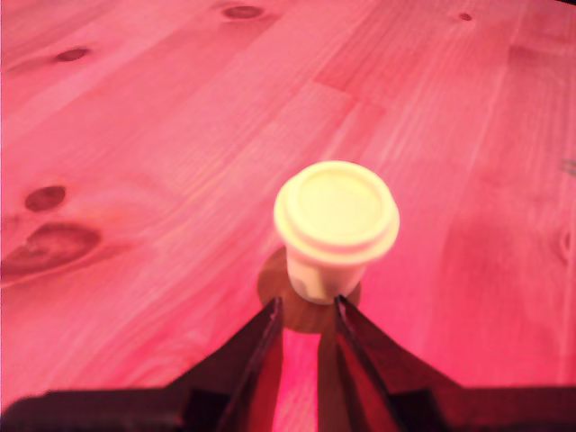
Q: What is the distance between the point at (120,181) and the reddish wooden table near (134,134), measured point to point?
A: 29 millimetres
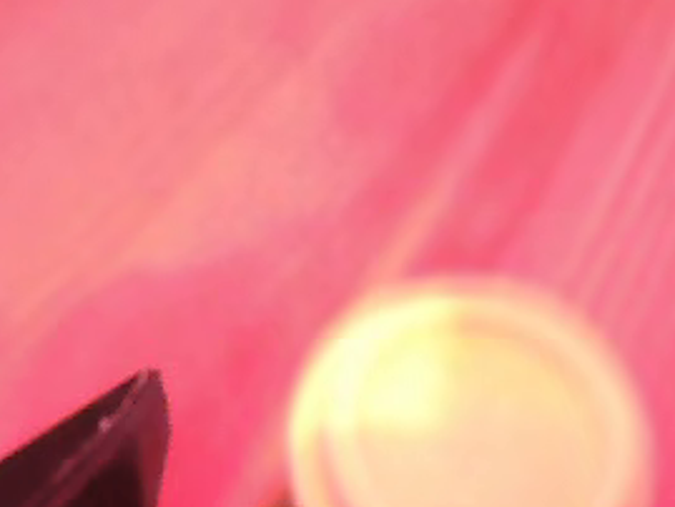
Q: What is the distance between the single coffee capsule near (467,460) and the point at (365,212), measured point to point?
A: 68 millimetres
